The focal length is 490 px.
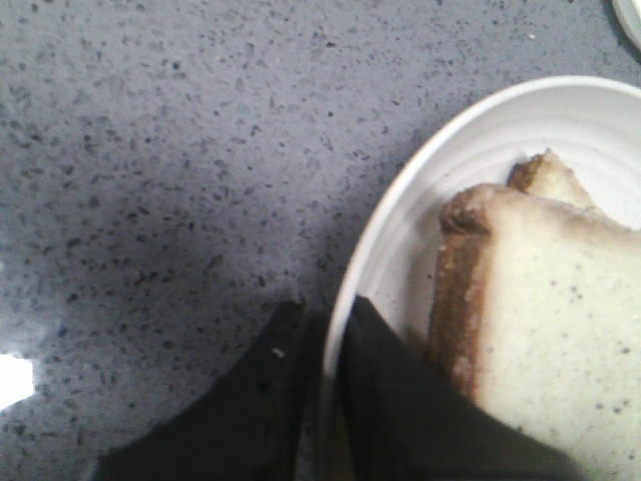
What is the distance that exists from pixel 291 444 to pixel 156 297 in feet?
0.161

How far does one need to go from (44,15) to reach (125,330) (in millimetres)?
77

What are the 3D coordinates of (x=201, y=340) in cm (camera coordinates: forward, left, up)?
(12.1, 2.9, -3.0)

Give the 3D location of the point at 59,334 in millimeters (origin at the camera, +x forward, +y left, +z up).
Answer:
(109, 58, -26)

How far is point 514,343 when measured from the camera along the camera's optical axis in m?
0.106

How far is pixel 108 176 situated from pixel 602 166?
15.8 centimetres

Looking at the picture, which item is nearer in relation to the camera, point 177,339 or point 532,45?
point 177,339

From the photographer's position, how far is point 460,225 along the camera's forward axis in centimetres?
11.4

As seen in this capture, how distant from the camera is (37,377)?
106 mm

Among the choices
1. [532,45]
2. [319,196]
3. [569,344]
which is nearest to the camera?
[569,344]

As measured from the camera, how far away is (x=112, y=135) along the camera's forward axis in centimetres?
11.9

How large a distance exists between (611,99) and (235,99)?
117 millimetres

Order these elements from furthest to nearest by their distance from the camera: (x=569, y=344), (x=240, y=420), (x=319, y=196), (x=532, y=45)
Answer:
(x=532, y=45), (x=319, y=196), (x=569, y=344), (x=240, y=420)

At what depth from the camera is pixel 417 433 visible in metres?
0.067

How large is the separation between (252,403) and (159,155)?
72 millimetres

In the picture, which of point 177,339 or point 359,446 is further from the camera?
point 177,339

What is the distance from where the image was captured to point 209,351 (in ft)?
0.397

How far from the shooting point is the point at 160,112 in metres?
0.125

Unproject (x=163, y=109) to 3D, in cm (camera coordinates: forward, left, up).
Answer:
(12.5, 4.0, 2.7)

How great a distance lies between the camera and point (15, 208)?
109 millimetres

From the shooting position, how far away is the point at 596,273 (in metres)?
0.113

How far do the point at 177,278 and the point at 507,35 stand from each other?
5.58 inches

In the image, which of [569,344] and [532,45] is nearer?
[569,344]
